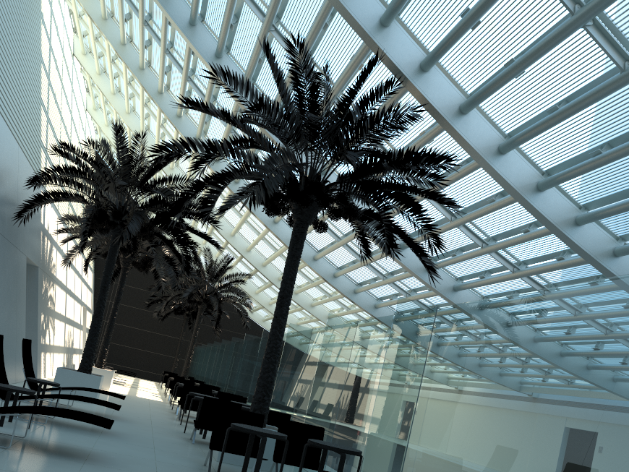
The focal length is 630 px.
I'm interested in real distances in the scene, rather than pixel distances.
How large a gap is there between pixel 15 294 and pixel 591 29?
13.1m

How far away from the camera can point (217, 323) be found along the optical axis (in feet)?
99.3

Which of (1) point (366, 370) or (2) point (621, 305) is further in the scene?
(1) point (366, 370)

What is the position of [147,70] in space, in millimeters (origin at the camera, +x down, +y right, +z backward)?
(-5441, -5630, -22538)

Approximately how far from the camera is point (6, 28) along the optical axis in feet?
49.0

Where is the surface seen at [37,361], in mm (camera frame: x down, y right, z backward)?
(3617, -8095, -17928)

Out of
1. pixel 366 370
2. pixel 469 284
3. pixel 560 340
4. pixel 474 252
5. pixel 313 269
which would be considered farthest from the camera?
pixel 313 269

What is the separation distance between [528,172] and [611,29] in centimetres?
312

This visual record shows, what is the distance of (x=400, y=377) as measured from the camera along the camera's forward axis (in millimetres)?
7156

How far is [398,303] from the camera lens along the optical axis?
24.0ft

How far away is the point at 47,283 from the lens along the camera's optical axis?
20.1m

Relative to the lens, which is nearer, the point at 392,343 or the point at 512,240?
the point at 392,343

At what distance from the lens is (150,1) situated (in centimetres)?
1911

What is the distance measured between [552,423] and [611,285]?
1.13m

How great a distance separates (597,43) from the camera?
858cm

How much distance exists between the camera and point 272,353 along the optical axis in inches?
399

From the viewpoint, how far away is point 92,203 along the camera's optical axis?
631 inches

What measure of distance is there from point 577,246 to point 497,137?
7.91 feet

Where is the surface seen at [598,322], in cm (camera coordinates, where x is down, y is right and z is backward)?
(64, 211, -468)

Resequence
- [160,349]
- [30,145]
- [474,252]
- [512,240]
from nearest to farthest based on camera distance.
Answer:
1. [512,240]
2. [474,252]
3. [30,145]
4. [160,349]

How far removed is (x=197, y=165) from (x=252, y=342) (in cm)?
772

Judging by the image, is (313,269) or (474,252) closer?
(474,252)

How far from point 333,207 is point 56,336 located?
50.6ft
